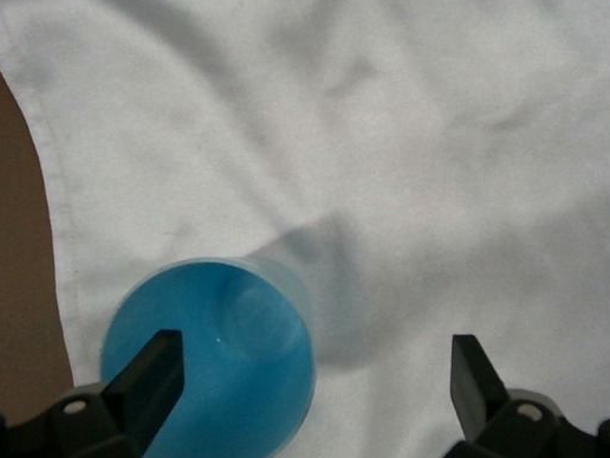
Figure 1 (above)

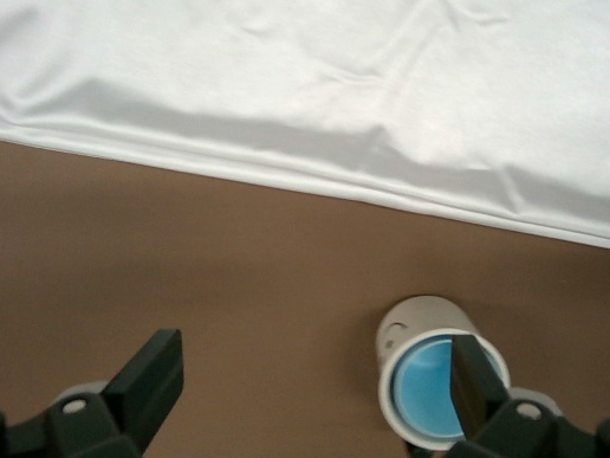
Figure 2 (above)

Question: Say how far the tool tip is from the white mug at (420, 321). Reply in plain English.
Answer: 21.2 centimetres from the fingertips.

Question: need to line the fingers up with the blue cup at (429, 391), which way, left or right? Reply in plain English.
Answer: I'd say right.

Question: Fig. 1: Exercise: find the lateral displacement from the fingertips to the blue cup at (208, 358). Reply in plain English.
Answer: My estimate is 5.8 centimetres left.

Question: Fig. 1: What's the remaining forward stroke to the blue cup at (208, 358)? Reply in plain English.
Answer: That'd be 5.9 centimetres.

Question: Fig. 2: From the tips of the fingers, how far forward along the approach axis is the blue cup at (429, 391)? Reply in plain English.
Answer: Around 16.3 centimetres to go.

